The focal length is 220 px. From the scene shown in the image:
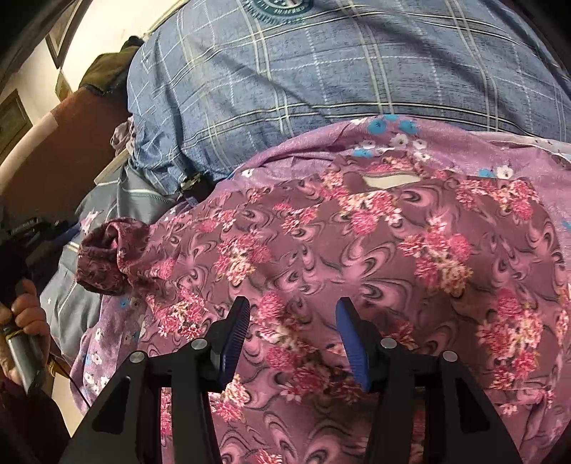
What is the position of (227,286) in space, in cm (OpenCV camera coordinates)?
(-5.4, 3.8, 18.6)

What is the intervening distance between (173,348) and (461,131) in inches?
15.55

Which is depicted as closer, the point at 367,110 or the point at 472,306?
the point at 472,306

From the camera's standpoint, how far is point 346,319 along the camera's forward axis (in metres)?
0.097

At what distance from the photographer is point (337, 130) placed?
25.1cm

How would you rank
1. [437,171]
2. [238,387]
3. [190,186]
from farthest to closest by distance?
[190,186] > [437,171] > [238,387]

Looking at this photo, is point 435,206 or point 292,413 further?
point 435,206

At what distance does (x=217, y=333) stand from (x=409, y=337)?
10.7 centimetres

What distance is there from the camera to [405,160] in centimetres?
21.9

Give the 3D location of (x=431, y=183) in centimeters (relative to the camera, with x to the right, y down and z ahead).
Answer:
(12.4, -5.2, 15.9)

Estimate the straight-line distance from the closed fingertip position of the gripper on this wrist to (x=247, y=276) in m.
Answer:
0.065

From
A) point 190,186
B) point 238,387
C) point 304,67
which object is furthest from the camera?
point 190,186

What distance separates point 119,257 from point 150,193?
0.182 metres

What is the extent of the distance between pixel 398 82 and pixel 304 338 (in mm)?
304

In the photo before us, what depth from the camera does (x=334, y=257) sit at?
16.0cm

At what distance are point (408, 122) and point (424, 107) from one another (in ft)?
0.129

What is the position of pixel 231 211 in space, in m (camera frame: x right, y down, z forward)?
(-0.068, -0.037, 0.250)

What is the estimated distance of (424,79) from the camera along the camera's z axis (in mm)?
179

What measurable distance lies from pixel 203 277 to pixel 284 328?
0.105m

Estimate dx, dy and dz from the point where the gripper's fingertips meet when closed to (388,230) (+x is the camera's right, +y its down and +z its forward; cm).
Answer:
(7.2, -4.6, 2.2)

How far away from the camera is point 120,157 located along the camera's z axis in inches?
19.35

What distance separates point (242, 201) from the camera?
25.9 cm

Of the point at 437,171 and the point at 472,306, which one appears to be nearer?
the point at 472,306

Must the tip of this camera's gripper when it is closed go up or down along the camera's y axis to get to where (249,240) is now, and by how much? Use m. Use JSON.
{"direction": "up", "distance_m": 0.039}

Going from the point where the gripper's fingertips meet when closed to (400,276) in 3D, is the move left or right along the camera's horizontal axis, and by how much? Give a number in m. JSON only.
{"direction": "right", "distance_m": 0.072}

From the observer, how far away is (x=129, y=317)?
0.762 feet

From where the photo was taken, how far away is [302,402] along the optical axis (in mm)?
111
